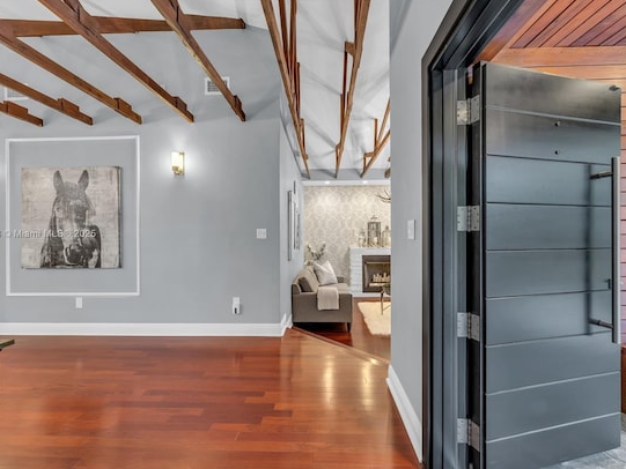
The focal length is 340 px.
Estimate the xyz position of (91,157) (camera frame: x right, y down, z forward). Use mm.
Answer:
(-2718, -946, 4254)

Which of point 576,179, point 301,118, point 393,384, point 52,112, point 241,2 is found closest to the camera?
point 576,179

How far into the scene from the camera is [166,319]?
13.9 feet

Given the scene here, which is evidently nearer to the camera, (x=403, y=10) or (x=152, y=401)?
(x=403, y=10)

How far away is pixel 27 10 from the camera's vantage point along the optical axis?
381cm

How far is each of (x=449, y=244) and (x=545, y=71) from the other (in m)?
1.74

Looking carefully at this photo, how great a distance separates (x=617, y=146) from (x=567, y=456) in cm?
171

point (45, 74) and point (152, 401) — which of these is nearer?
point (152, 401)

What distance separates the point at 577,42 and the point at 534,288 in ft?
6.11

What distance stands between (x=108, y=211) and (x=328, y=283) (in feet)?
11.8

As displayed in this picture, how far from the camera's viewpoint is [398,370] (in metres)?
2.46

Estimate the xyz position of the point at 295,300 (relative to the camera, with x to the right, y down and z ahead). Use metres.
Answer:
(-0.25, 0.98, 5.06)

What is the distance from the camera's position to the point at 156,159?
423 cm

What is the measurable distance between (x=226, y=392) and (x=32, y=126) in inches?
161

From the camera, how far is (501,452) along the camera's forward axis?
1.67 metres

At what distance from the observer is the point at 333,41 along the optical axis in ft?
12.2

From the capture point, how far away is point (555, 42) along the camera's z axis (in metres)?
2.34

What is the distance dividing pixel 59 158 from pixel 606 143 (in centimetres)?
534

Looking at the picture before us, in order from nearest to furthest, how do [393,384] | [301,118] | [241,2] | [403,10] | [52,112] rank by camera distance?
[403,10]
[393,384]
[241,2]
[52,112]
[301,118]

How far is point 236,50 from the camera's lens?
13.7 feet

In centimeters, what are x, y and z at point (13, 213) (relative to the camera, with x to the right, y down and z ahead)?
(-372, -27, 431)

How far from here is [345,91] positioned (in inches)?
165

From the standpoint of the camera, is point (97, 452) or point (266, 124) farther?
point (266, 124)
